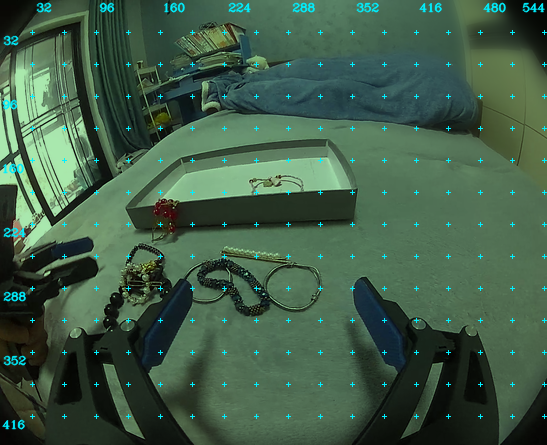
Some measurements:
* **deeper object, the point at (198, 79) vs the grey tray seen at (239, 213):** the point at (198, 79)
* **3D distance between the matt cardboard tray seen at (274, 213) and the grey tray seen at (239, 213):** 4 cm
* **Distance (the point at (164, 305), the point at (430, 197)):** 33 cm
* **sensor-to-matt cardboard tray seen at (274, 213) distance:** 22 cm
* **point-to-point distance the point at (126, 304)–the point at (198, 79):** 165 cm
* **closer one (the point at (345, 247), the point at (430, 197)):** the point at (345, 247)
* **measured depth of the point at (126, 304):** 16 cm
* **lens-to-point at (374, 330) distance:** 8 cm
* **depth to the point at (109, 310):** 14 cm
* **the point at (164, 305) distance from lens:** 8 cm
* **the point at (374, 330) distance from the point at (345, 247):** 12 cm
